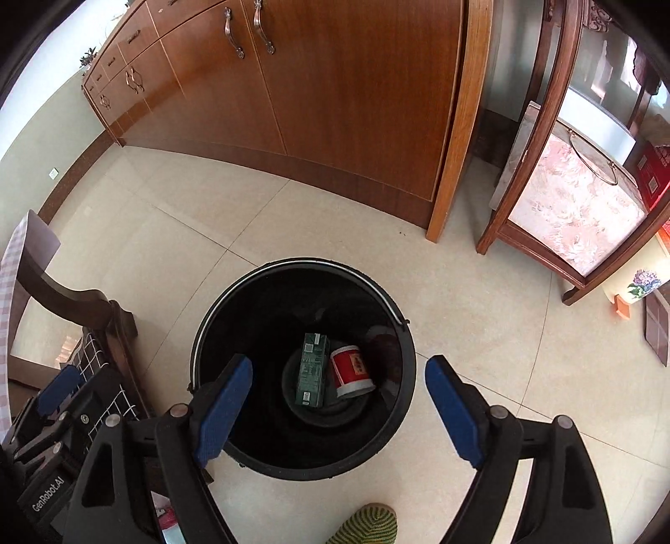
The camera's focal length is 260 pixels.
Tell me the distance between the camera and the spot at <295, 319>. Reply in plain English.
From where the picture was taken, the spot at <295, 319> is about 40.9 centimeters away.

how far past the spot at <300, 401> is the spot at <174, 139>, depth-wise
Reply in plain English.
Along the optical axis, the spot at <174, 139> is offset behind the spot at <300, 401> by 41.4 centimeters.

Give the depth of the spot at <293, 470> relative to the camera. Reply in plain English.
The spot at <293, 470> is at a depth of 19.6 centimeters.

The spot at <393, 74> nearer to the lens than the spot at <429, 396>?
Yes

